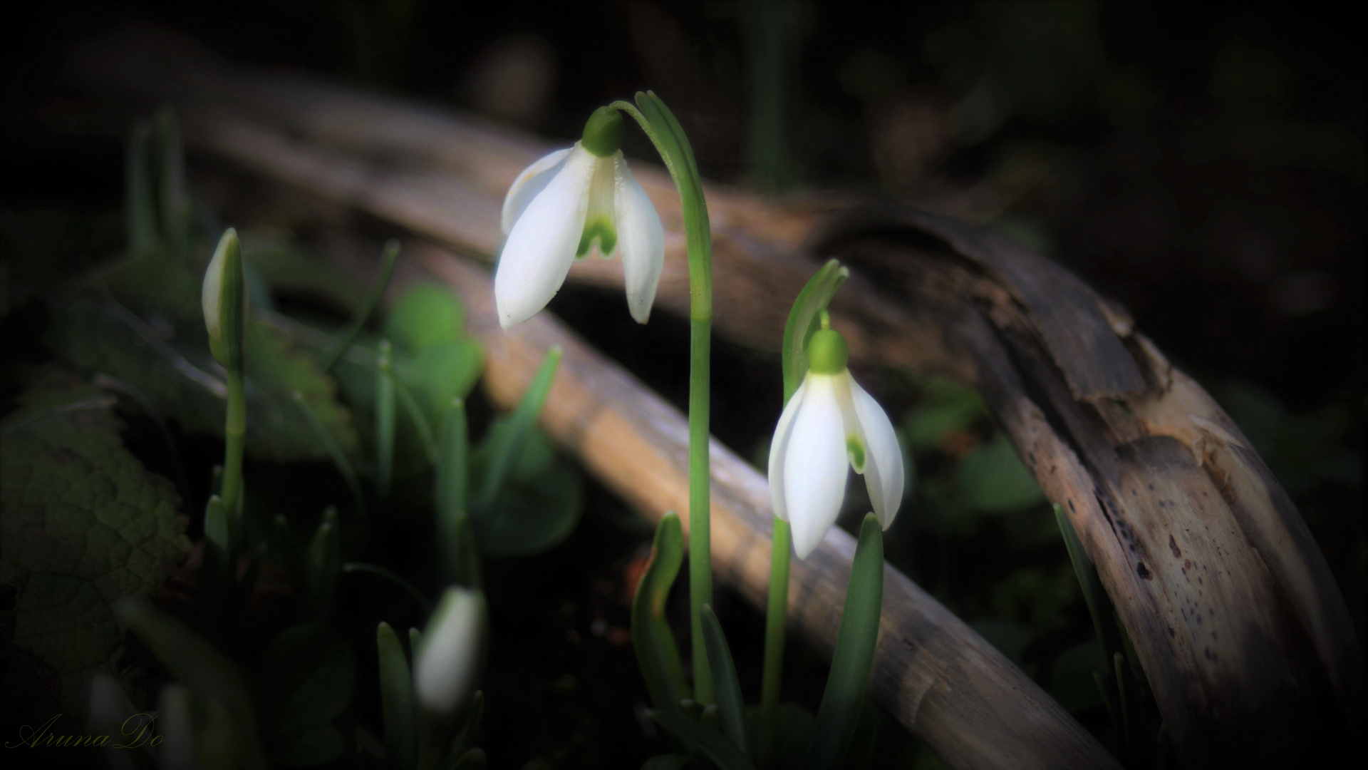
nearer item, the curved green stem @ [700, 359] vs the spot at pixel [1137, 432]: the curved green stem @ [700, 359]
nearer of the spot at pixel [556, 622] and the green bud sheath @ [226, 301]: the green bud sheath @ [226, 301]
the second snowdrop flower @ [832, 447] depth (from camera): 12.3 centimetres
the spot at pixel [1137, 432] to the curved green stem @ [700, 359] dist: 8.4 centimetres
